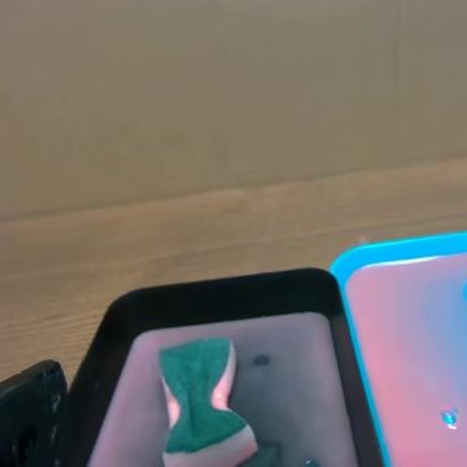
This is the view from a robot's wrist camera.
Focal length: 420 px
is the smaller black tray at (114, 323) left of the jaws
Yes.
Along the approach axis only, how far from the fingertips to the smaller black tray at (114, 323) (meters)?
0.21 m.
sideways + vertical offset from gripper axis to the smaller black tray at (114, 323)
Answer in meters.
Left 0.13 m, down 0.14 m.
